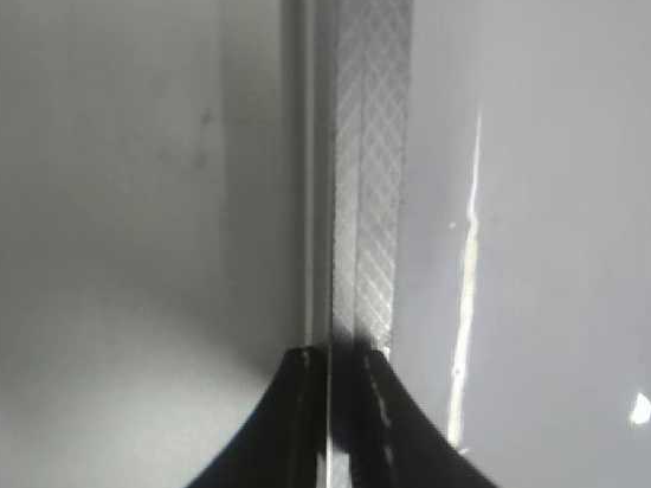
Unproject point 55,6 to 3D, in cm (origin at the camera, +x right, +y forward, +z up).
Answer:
(-4.5, 9.6, 3.9)

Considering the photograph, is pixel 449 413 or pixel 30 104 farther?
pixel 449 413

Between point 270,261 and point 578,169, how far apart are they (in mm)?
73

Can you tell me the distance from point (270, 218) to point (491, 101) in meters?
0.05

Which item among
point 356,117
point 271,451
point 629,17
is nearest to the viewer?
point 271,451

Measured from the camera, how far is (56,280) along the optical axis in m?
0.11

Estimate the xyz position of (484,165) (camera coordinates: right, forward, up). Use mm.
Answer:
(34, 125, 17)

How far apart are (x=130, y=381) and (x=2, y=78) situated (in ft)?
0.21

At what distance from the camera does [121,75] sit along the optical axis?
10.4 cm

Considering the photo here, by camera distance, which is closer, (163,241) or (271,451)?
(271,451)

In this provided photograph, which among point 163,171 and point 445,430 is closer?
point 163,171

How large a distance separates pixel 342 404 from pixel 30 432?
2.51 inches

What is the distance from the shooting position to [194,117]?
4.24 inches

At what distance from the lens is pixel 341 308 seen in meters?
0.11

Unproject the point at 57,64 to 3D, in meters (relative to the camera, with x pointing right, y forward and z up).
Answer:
(-0.046, 0.099, 0.031)

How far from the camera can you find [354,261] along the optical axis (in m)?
0.11

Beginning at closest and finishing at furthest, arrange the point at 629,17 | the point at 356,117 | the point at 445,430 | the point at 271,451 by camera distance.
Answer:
the point at 271,451 → the point at 356,117 → the point at 629,17 → the point at 445,430

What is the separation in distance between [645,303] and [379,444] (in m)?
0.10

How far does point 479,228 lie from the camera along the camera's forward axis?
0.13 metres

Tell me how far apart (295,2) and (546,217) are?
0.07 m

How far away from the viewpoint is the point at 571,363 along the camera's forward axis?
0.500ft

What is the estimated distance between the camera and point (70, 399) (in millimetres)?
120

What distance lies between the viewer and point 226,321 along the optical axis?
12.6 cm
